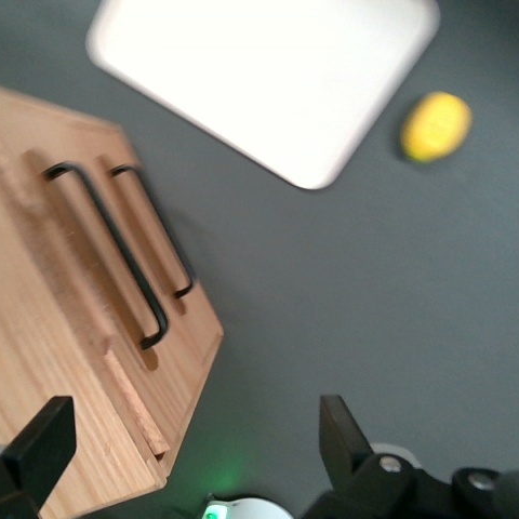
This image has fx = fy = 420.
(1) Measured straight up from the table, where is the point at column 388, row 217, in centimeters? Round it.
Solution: 0 cm
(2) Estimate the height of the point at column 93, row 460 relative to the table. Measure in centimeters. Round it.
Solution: 34 cm
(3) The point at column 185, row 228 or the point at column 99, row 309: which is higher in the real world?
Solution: the point at column 99, row 309
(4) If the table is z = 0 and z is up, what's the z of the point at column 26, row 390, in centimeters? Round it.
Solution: 34 cm
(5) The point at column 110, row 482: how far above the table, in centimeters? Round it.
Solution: 34 cm
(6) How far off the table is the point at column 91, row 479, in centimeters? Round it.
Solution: 34 cm
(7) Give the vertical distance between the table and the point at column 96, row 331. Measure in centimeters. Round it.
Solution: 31 cm
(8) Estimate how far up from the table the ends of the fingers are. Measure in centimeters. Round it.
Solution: 46 cm
